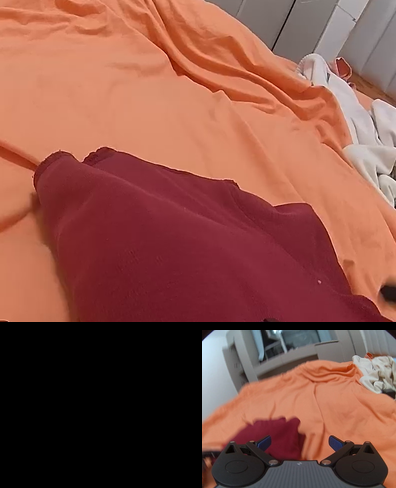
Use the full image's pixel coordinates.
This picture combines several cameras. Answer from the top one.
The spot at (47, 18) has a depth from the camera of 25.9in.
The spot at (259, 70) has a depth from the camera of 31.9in.
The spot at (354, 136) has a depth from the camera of 30.3in.
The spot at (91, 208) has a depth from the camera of 8.1in.
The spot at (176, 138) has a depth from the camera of 18.0in.
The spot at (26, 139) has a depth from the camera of 12.5in.
